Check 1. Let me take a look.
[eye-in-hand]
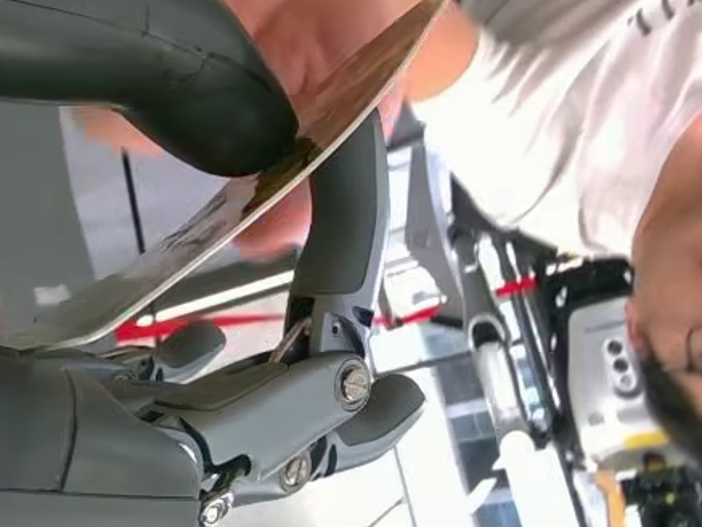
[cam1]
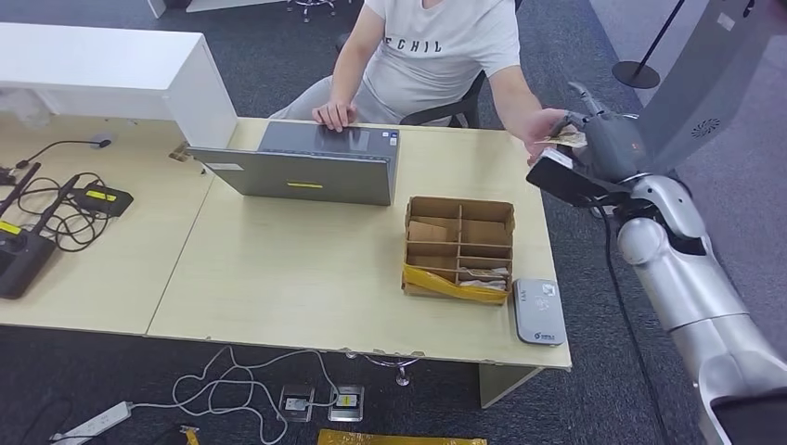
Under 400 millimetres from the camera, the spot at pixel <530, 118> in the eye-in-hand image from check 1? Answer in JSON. {"value": false}
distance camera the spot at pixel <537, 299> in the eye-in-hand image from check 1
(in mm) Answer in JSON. {"value_mm": 1689}
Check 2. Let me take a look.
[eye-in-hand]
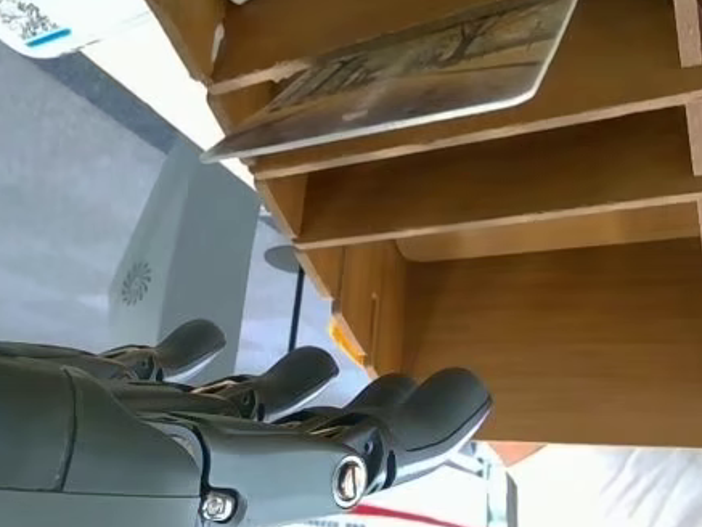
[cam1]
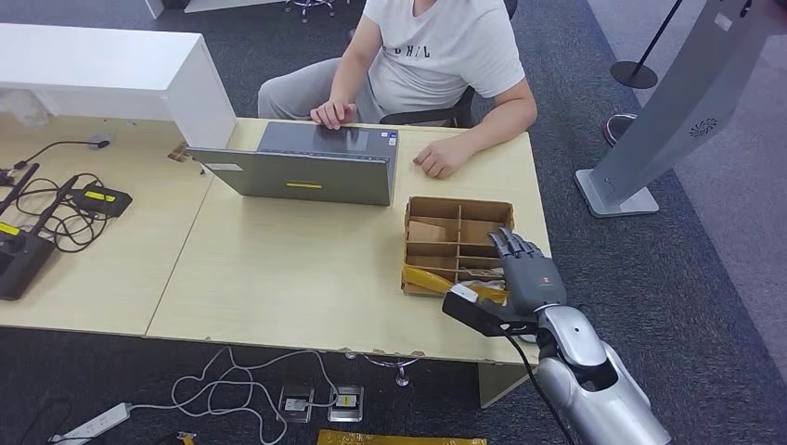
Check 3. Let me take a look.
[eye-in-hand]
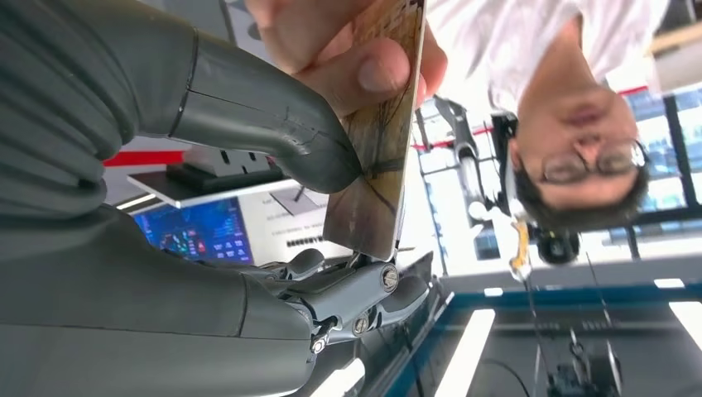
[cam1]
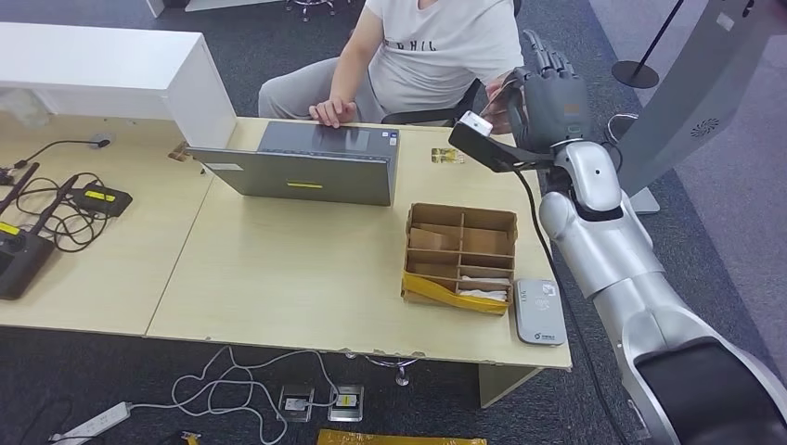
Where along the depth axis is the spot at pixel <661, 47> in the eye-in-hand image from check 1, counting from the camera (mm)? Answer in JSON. {"value_mm": 665}
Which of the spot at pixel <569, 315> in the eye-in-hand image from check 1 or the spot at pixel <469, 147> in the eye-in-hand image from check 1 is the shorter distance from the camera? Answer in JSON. {"value": "spot at pixel <469, 147> in the eye-in-hand image from check 1"}
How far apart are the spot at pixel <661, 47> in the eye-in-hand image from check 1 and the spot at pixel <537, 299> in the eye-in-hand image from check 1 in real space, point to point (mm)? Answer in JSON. {"value_mm": 1070}
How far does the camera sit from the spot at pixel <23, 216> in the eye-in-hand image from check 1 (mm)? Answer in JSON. {"value_mm": 1082}
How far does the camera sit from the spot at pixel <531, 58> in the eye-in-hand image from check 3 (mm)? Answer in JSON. {"value_mm": 586}
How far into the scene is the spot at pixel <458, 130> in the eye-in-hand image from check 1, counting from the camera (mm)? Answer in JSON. {"value_mm": 653}
